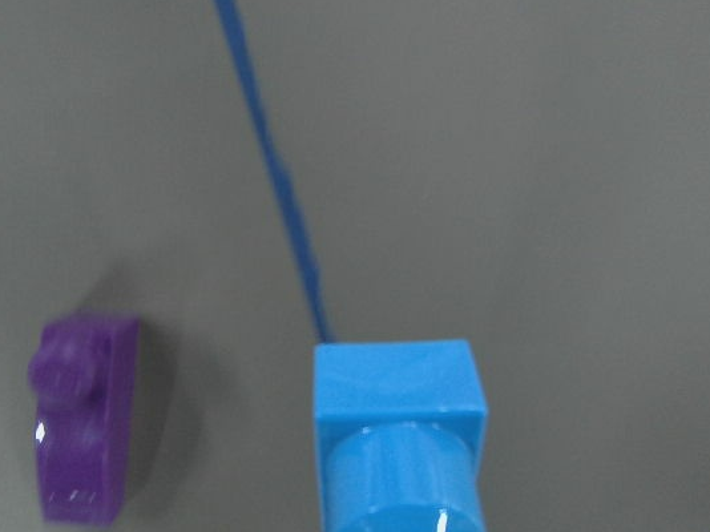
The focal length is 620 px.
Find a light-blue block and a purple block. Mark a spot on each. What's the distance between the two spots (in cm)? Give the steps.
Light-blue block: pixel (402, 410), depth ≈ 13.2 cm
Purple block: pixel (83, 366), depth ≈ 24.6 cm
Difference across the image ≈ 11.8 cm
Depth difference = 24.6 − 13.2 = 11.4 cm
Distance = √(difference across the image² + depth difference²) = √(11.8² + 11.4²) = 16.4 cm
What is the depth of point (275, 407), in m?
0.300
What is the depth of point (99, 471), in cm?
26.5
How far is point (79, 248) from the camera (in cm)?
28.7
